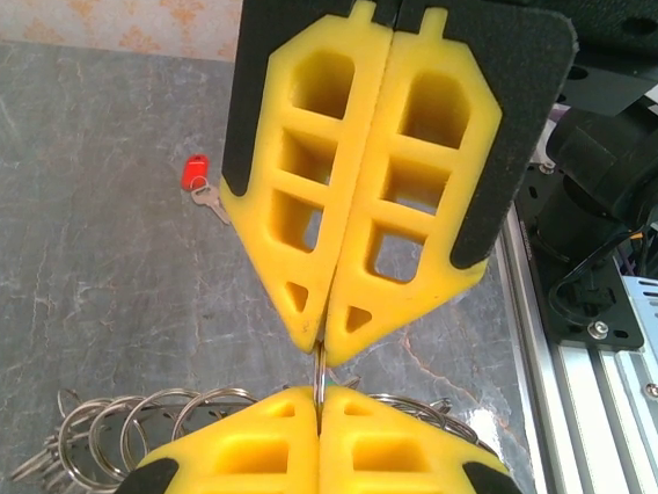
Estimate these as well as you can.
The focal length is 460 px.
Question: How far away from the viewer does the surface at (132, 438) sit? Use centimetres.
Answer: 28.0 cm

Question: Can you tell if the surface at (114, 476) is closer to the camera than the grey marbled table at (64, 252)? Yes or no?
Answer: yes

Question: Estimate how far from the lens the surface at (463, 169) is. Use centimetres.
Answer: 7.3 cm

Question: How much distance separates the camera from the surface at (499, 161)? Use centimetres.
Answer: 7.1 cm

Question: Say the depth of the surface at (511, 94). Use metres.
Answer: 0.068 m

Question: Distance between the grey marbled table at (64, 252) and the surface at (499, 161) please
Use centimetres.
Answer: 38.5 cm

